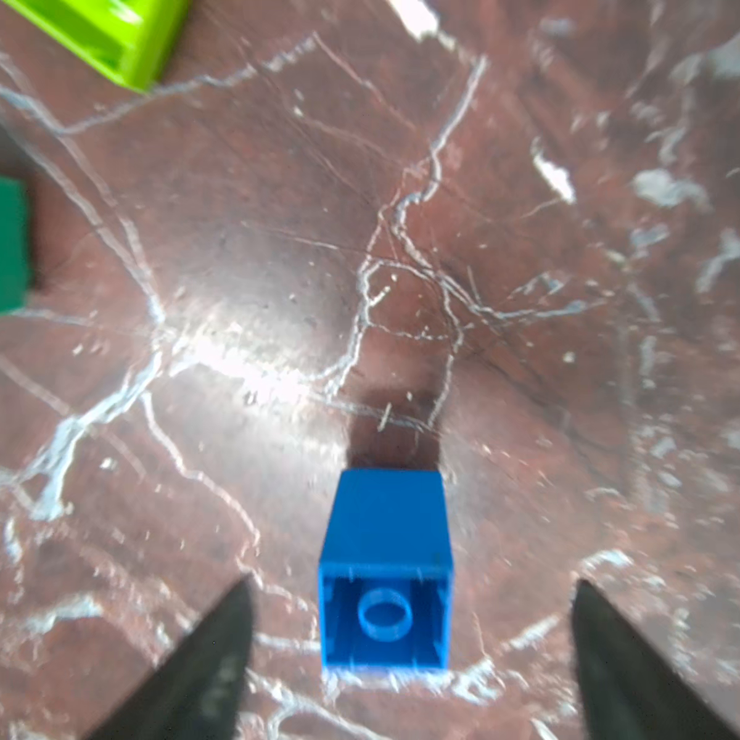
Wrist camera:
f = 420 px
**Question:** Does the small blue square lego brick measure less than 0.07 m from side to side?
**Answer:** Yep.

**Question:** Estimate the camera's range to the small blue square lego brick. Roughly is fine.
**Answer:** Around 0.10 m.

